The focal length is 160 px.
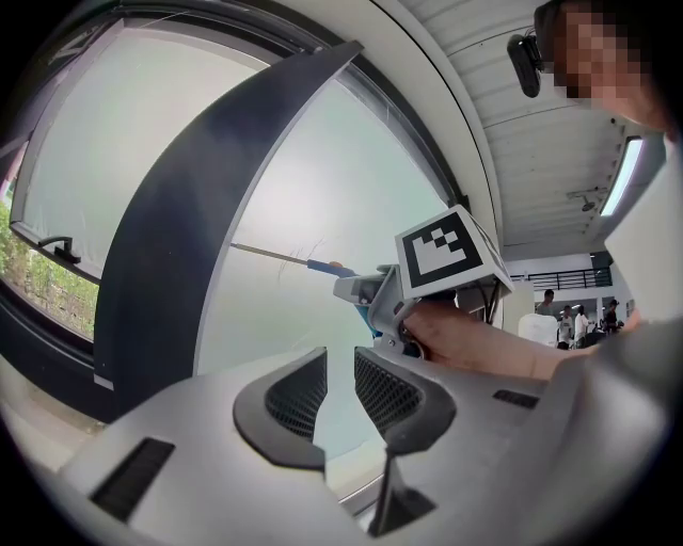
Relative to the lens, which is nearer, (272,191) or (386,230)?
(272,191)

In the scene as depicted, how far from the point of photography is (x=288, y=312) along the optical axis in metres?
0.27

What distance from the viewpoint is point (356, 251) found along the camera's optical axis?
38.3 centimetres

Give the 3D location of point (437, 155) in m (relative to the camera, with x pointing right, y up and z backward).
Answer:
(0.833, 0.982, -1.070)

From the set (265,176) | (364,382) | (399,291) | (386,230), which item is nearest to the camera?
(364,382)

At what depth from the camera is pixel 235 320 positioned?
21.5cm

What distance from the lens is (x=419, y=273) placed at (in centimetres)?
11.4

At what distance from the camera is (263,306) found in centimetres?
24.3

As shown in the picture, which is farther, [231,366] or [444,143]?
[444,143]

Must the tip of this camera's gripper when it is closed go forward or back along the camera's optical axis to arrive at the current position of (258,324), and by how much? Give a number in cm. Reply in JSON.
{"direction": "forward", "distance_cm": 12.6}

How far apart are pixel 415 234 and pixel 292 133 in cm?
37.0

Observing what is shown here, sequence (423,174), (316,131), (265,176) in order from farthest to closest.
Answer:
(423,174) → (316,131) → (265,176)

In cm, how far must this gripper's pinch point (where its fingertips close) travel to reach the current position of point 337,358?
25.5

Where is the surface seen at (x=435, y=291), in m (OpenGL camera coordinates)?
(0.066, -0.014, -0.100)

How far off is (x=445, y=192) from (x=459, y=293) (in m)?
1.75

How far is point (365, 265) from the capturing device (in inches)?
15.70

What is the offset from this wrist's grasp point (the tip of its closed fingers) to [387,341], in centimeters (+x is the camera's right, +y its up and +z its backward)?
(3.7, -1.2, -2.7)

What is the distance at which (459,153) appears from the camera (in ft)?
3.31

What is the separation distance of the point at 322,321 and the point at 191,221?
0.27m

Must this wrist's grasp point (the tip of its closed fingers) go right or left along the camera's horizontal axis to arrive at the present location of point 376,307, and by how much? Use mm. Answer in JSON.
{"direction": "right", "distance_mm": 25}

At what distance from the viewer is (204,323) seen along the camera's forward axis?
0.613 feet

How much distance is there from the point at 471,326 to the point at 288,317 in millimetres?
256

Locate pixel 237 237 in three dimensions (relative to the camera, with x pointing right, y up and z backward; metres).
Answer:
(-0.158, 0.052, -0.226)

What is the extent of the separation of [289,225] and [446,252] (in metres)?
0.25

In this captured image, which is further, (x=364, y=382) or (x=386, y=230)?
(x=386, y=230)

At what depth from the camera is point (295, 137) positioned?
11.83 inches

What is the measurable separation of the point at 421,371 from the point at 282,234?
27.4 cm
